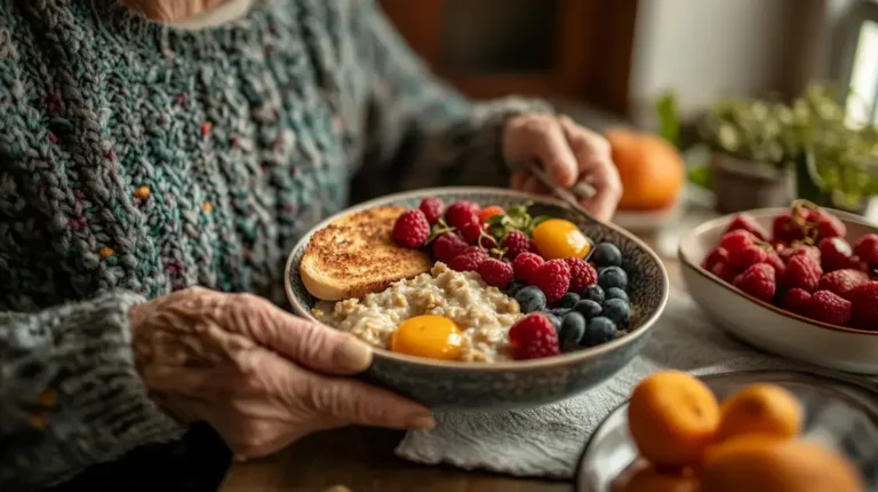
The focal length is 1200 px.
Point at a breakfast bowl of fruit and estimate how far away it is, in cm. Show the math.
Position in the image: (480, 294)
Endpoints: (285, 277), (659, 315)
Size in pixels = sqrt((659 - 285)**2 + (315 - 277)**2) = 376 px
Actual size ~ 21.1 cm
Depth = focal length * actual size / size in pixels = 1200 * 21.1 / 376 = 67.3 cm
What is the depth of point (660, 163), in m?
0.920
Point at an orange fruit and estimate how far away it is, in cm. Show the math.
Position in the image: (672, 418)
Endpoints: (665, 371), (680, 466)
Size in pixels = sqrt((680 - 665)**2 + (466 - 371)**2) = 96 px
Actual size ~ 4.6 cm
Depth = focal length * actual size / size in pixels = 1200 * 4.6 / 96 = 57.5 cm
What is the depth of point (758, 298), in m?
0.697
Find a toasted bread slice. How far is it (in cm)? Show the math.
Position in the image: (358, 256)
Endpoints: (300, 272), (425, 253)
Size in pixels = sqrt((425 - 300)**2 + (272 - 253)**2) = 126 px
Actual size ~ 7.5 cm
Depth = focal length * actual size / size in pixels = 1200 * 7.5 / 126 = 71.4 cm
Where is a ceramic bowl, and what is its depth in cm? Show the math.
Position in the image: (511, 373)
Endpoints: (302, 315), (662, 308)
Size in pixels = sqrt((662 - 302)**2 + (315 - 308)**2) = 360 px
Actual size ~ 18.4 cm
Depth = focal length * actual size / size in pixels = 1200 * 18.4 / 360 = 61.3 cm
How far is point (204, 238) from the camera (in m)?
0.739
